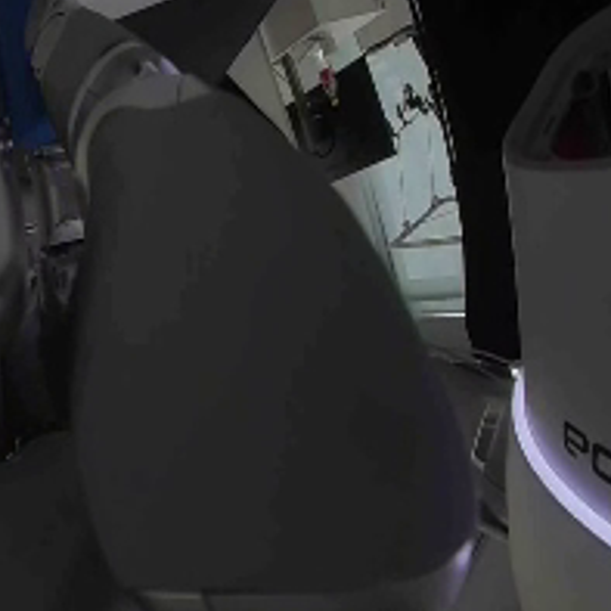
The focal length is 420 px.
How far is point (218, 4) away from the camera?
248 mm

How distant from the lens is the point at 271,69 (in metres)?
1.55

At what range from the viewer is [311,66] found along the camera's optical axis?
1655 millimetres

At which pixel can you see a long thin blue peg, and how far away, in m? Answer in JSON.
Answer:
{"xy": [10, 38], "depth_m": 0.083}

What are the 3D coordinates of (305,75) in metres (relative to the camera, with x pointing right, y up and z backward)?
(0.032, 0.761, -1.688)

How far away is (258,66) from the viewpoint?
1.50 metres

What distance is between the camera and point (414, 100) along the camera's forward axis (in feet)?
10.98

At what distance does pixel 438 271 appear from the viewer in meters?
4.04

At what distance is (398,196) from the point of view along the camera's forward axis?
12.820 feet

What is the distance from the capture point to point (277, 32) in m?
1.45
